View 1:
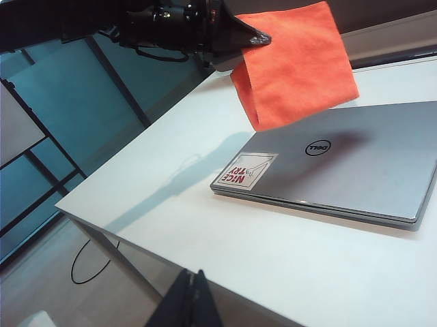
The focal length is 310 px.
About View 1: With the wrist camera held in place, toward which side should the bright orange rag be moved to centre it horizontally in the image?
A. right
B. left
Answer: B. left
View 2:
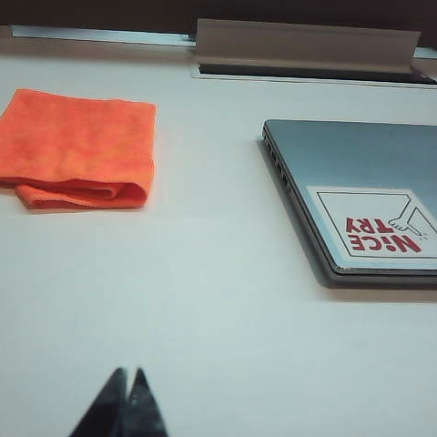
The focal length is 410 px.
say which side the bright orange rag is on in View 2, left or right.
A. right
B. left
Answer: B. left
